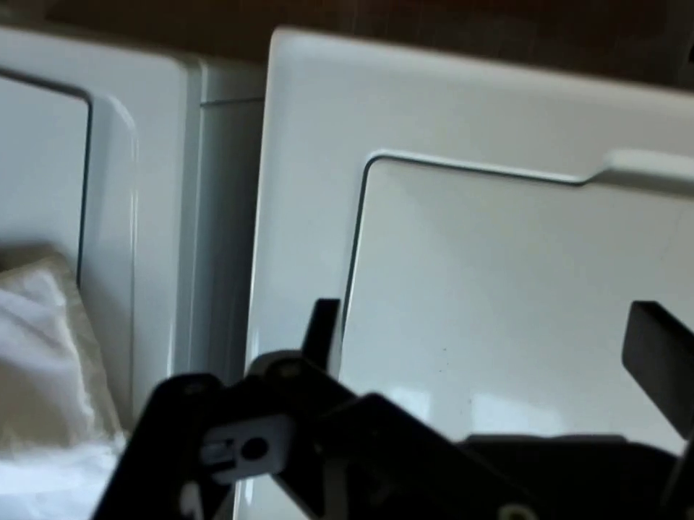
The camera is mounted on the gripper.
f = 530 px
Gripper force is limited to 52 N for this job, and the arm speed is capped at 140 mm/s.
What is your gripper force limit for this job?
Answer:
The gripper force limit for this job is 52 N.
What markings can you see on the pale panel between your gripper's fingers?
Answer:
A few tiny dark specks
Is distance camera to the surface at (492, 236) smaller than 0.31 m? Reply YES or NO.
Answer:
NO
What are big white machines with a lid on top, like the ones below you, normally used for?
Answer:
Washing or drying laundry
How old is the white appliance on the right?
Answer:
Can't tell from the photo
